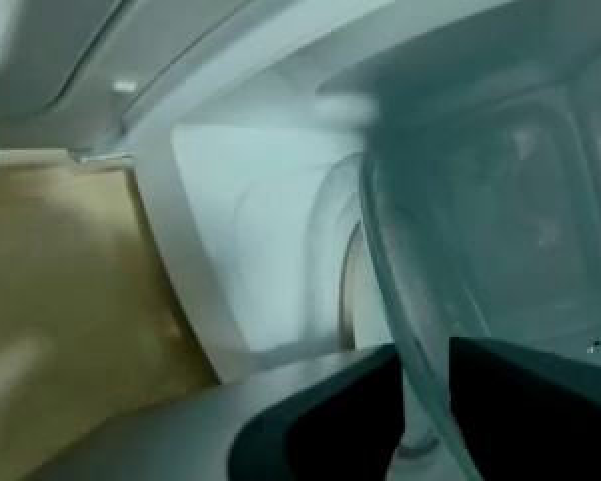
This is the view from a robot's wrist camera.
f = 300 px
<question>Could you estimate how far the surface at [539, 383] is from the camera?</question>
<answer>55 millimetres</answer>
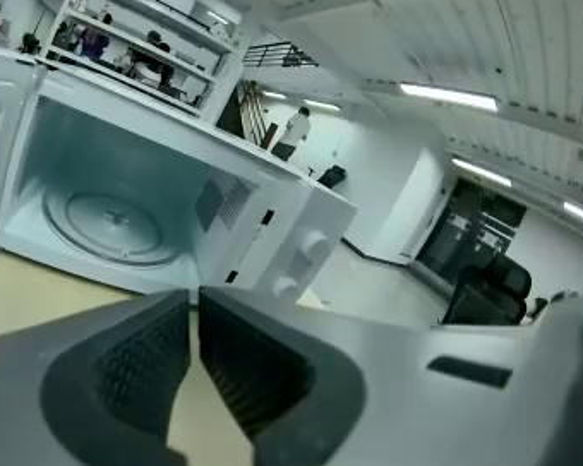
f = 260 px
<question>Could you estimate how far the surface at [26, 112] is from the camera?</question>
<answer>140 millimetres</answer>
